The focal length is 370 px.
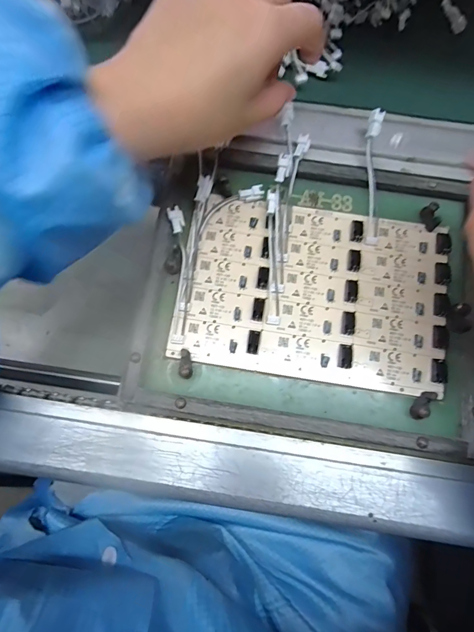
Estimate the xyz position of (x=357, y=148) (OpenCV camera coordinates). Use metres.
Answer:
(0.096, -0.133, 0.296)

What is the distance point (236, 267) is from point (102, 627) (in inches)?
9.68

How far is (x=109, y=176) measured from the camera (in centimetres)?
17.2

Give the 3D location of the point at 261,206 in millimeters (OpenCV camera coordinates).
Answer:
(19, -86, 290)

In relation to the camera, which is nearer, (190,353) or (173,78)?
(173,78)

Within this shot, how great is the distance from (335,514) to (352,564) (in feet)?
0.775

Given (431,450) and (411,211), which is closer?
(431,450)

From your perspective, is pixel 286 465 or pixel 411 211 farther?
pixel 411 211

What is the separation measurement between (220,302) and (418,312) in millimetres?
145

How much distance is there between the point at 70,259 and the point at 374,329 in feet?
0.685

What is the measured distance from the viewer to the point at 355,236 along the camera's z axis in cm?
28.3

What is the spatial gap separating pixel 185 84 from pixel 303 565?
456 mm

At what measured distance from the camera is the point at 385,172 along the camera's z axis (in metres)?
0.291

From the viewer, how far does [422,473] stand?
24.2cm

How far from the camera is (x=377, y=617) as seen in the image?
39.0 centimetres

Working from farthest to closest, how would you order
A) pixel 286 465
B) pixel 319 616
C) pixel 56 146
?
pixel 319 616, pixel 286 465, pixel 56 146

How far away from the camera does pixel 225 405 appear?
248 mm

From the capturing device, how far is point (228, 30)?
7.13 inches

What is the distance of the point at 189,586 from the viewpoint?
0.290m

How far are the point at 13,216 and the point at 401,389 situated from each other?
253 millimetres

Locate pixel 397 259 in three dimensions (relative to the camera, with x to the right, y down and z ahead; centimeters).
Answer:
(12.1, -4.2, 28.1)

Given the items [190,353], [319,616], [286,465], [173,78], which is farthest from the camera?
[319,616]

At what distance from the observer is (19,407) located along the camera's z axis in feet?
0.812
